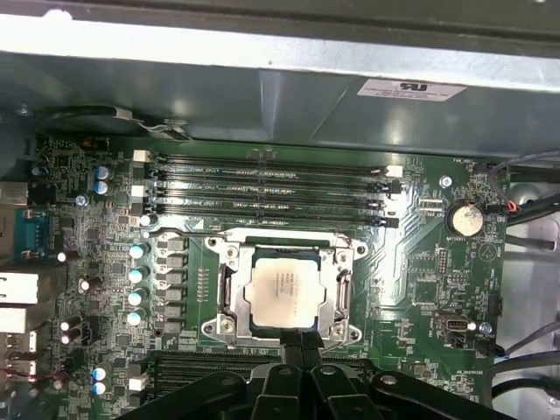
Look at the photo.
(1) Compared with point (327,143), is point (546,248) farther from the camera? Return a boolean.
Solution: true
(2) What's the distance to point (267,85) from the camera position, in cm?
Solution: 11.8
(3) 10 cm: is point (541,254) farther than that from the camera? Return a boolean.
Solution: true
